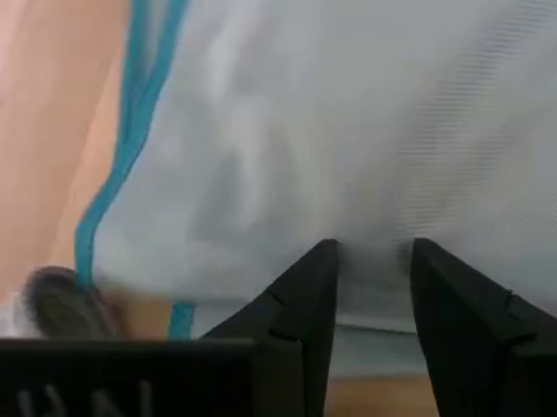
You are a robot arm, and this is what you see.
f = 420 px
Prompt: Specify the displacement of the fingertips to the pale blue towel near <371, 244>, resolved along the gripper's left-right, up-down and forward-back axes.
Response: The move is 0.0cm to the left, 0.1cm up and 0.9cm forward.

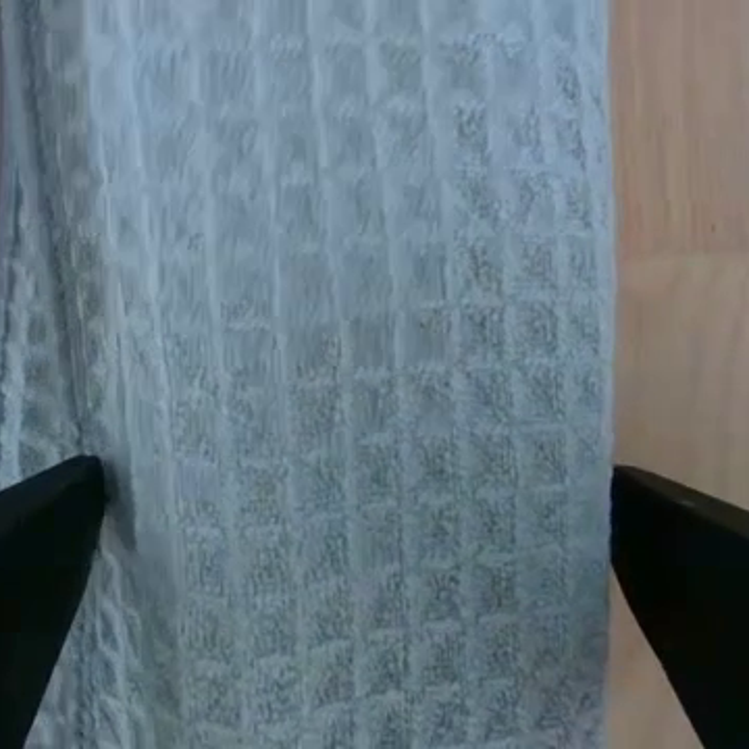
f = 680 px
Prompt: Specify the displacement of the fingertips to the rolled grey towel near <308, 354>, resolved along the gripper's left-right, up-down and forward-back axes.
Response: The move is 0.8cm to the left, 2.7cm up and 0.8cm back.

